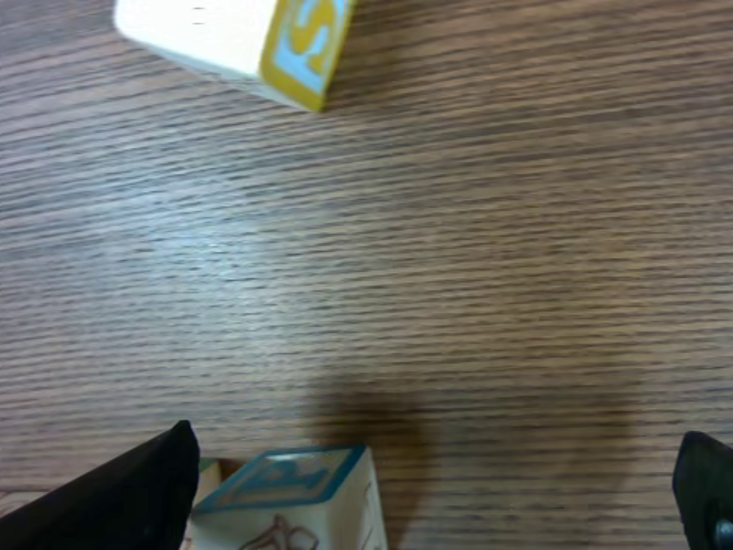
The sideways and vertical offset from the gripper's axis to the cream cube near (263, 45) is 0.031 meters left and 0.072 meters up.
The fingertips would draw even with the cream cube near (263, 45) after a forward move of 0.024 meters.
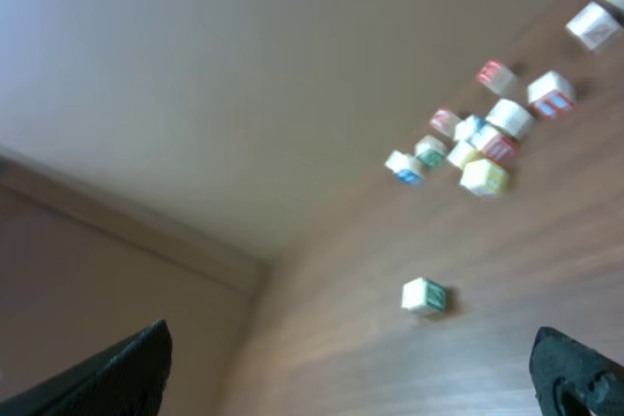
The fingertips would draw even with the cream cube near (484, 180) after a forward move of 0.312 meters.
